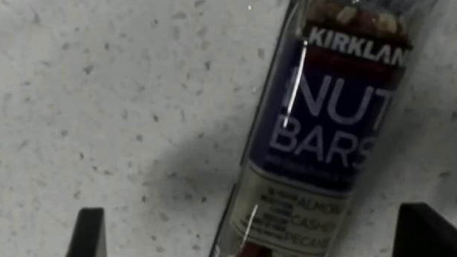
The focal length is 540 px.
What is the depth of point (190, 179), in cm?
18.3
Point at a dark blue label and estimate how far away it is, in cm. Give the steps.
Position in the image: (325, 108)
Edges: (301, 182), (344, 50)
Size in the image = sqrt((344 - 301)^2 + (182 - 50)^2) = 139 px
Actual size: about 3.9 cm
Distance from the camera = focal length * actual size / size in the image = 540 * 3.9 / 139 = 15.2 cm
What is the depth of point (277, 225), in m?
0.166
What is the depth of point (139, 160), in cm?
18.2
